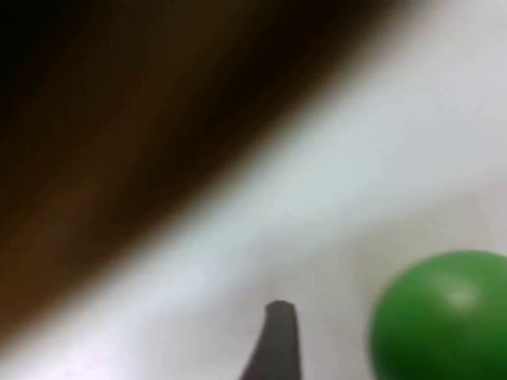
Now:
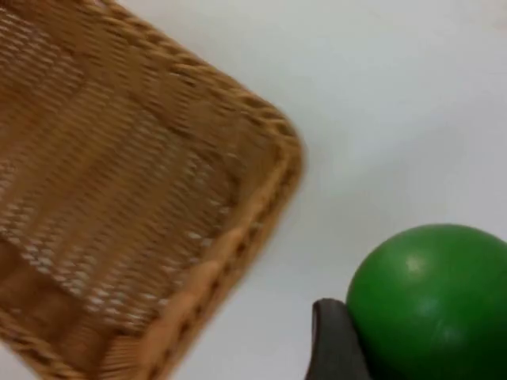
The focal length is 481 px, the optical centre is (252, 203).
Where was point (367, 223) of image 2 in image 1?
out of view
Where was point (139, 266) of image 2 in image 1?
out of view
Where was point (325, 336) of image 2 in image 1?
on the gripper
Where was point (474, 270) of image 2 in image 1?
moved
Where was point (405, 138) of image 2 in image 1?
out of view
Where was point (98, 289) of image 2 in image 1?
out of view
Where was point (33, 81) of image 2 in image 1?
out of view
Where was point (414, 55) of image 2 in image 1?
out of view
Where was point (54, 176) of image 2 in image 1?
out of view
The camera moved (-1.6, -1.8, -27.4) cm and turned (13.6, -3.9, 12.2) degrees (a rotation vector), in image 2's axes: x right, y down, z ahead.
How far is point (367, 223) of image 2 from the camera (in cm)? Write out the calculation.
Same point in image 1: out of view, so can't triangulate
Depth by eye ≈ 40.6 cm
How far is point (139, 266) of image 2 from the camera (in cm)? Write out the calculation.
Same point in image 1: out of view, so can't triangulate
Depth by eye ≈ 39.4 cm
